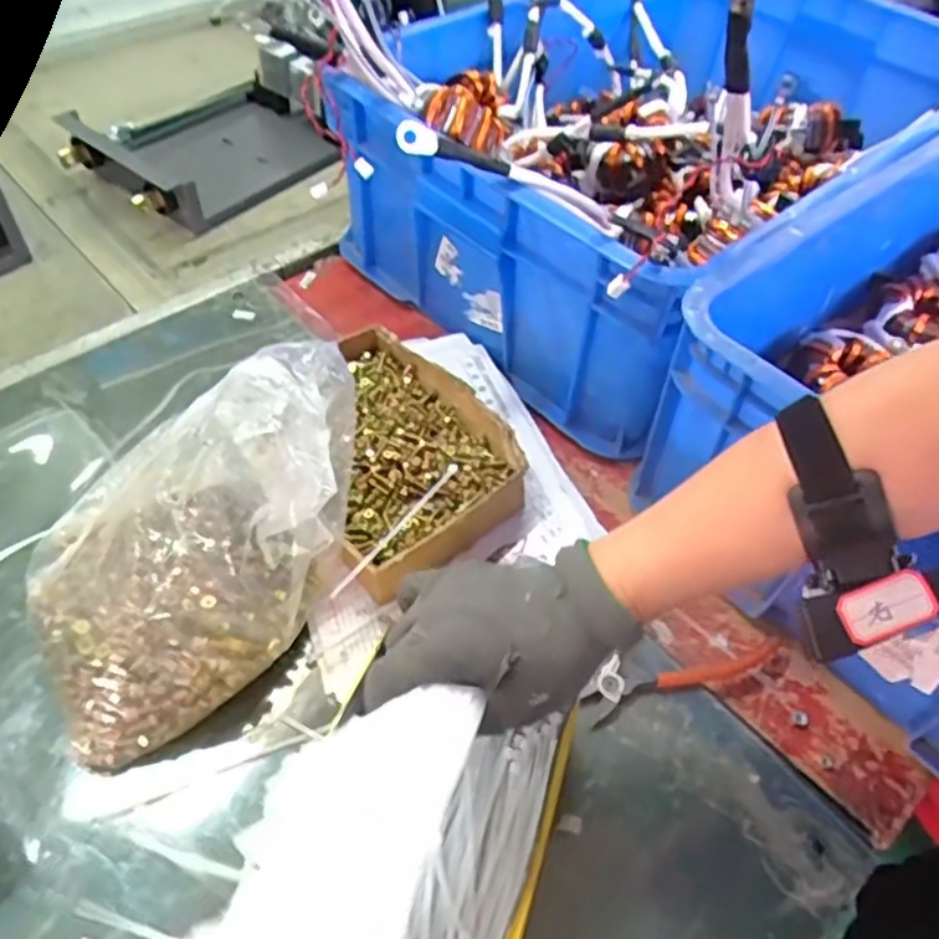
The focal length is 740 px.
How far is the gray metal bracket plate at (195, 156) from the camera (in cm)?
86.9
